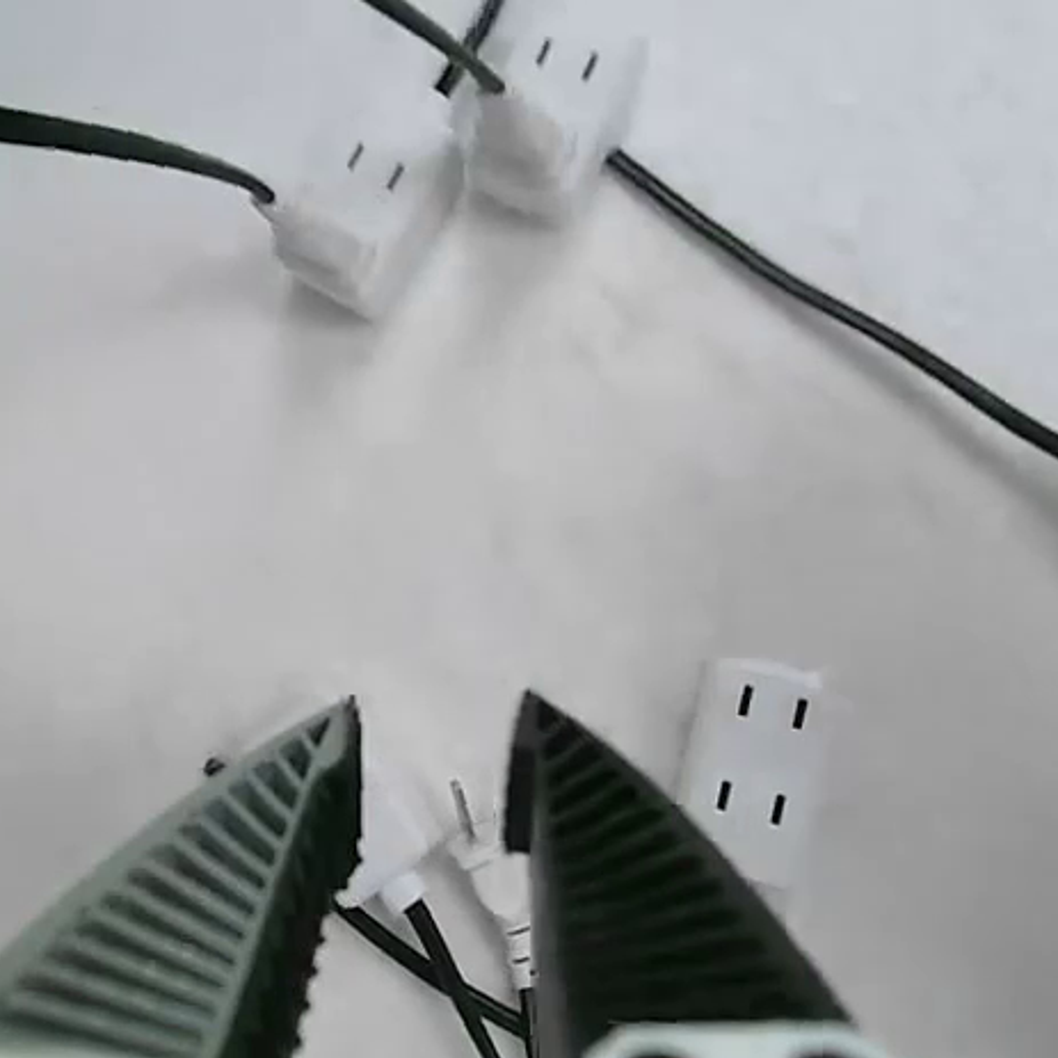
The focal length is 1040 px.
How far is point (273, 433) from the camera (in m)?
0.25
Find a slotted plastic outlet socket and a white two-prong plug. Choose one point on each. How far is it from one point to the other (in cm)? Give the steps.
Slotted plastic outlet socket: pixel (757, 764), depth: about 23.1 cm
White two-prong plug: pixel (471, 842), depth: about 24.1 cm
Difference in the image plane: about 6.6 cm
Depth difference = 24.1 - 23.1 = 1.0 cm
Straight-line distance = sqrt(difference in the image plane^2 + depth difference^2) = sqrt(6.6^2 + 1.0^2) = 6.7 cm
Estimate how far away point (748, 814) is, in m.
0.23
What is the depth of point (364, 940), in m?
0.25
